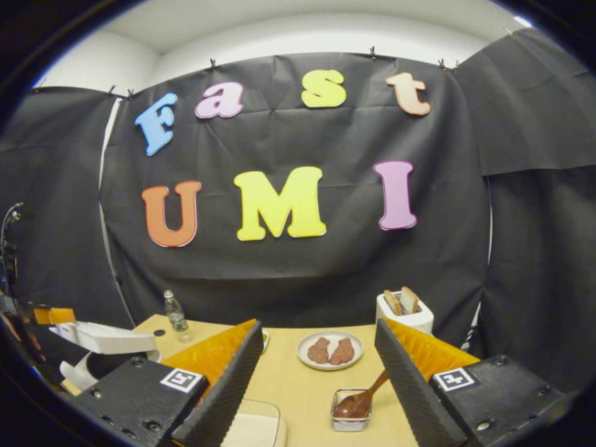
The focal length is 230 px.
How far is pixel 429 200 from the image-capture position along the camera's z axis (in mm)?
825

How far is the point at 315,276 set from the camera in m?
0.861

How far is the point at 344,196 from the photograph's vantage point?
2.862ft

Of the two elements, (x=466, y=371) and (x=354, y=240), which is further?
(x=354, y=240)

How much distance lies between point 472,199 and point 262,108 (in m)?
1.033

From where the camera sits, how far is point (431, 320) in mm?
450

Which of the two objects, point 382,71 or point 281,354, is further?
point 382,71

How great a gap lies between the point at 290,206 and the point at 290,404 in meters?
0.757

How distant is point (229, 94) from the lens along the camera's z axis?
0.868 meters

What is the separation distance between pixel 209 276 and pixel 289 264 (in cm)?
34.6

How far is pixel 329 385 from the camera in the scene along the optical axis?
425 millimetres

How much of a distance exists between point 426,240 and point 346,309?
46.7 cm

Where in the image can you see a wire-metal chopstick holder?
(351,422)

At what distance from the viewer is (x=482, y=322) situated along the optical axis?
0.712 metres

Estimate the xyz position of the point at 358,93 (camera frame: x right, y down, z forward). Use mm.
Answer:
(261, -687, 859)

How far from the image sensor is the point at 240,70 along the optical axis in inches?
34.08

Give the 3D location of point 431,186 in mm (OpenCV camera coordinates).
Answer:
(556, -185, 826)

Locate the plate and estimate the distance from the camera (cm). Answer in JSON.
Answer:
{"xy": [329, 362], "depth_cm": 50.9}
